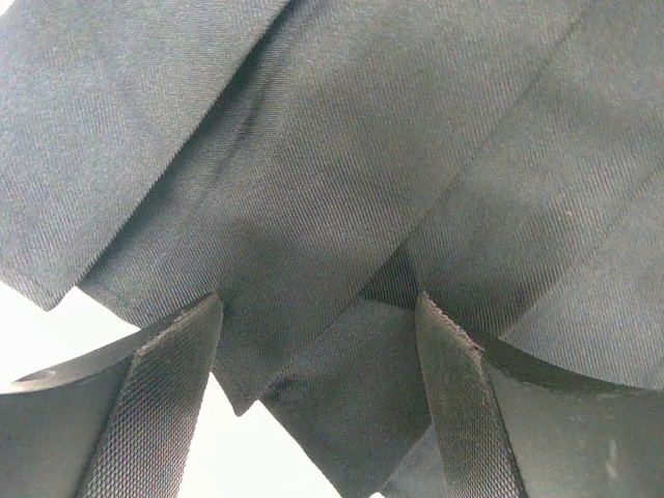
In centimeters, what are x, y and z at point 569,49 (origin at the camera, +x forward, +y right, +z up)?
(12.7, 7.5, 6.4)

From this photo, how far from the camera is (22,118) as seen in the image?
0.423 ft

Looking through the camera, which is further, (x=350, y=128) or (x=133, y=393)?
(x=350, y=128)

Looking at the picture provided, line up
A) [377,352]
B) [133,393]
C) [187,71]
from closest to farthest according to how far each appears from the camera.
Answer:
[133,393] → [187,71] → [377,352]

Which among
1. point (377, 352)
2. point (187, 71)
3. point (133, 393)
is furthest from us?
point (377, 352)

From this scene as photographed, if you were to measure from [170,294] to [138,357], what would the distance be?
6.1 centimetres

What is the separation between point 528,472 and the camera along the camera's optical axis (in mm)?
66

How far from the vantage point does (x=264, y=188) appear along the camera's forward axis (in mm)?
139

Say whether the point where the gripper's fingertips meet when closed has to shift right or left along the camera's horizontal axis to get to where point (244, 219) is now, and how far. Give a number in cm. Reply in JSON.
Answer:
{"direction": "left", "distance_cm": 2.4}

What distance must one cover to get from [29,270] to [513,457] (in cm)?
14.7

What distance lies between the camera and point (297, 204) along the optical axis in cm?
13.9

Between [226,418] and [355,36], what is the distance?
0.153 metres

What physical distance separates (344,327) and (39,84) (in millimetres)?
128

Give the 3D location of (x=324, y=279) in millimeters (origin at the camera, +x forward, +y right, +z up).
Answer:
(143, -3, -9)

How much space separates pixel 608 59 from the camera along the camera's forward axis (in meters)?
0.128

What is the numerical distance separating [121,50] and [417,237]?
0.371ft

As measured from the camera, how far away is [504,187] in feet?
0.445

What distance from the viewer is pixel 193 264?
0.145 m

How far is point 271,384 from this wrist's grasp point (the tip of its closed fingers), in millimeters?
36

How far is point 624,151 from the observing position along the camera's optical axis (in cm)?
13.0

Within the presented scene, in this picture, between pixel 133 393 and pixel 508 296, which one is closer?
pixel 133 393

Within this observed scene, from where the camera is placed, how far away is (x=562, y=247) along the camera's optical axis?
0.134m

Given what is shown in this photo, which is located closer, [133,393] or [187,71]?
[133,393]

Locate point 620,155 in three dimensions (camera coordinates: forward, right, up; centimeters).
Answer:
(13.1, 9.4, 3.2)

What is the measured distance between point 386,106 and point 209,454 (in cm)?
16.0

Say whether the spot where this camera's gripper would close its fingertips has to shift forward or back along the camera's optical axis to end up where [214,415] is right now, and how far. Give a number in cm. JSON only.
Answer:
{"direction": "forward", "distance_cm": 2.0}

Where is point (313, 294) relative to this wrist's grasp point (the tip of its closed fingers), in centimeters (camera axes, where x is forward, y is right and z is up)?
(-0.5, 0.0, 0.2)
